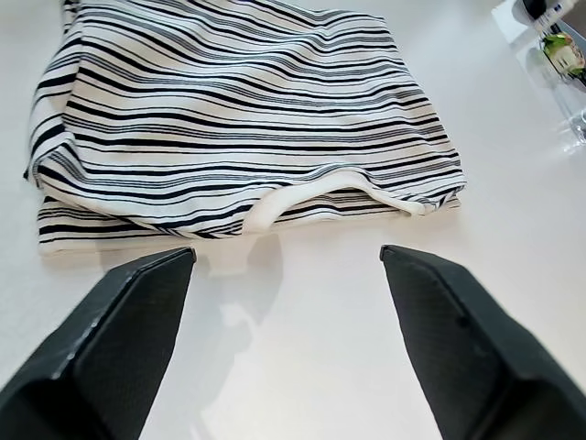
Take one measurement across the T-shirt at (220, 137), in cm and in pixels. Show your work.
Real size ≈ 34.3 cm
Opposite edges: (30, 137), (448, 137)
Size in pixels = 448 − 30 = 418 px
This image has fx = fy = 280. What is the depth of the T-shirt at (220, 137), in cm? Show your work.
Depth = focal length × real size / size in pixels = 280 × 34.3 / 418 = 23.0 cm
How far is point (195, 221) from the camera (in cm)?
16.4
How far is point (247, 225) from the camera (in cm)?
17.7
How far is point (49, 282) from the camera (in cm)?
13.8
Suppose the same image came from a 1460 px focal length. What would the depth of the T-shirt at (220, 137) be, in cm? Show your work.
Depth = focal length × real size / size in pixels = 1460 × 34.3 / 418 = 119.8 cm
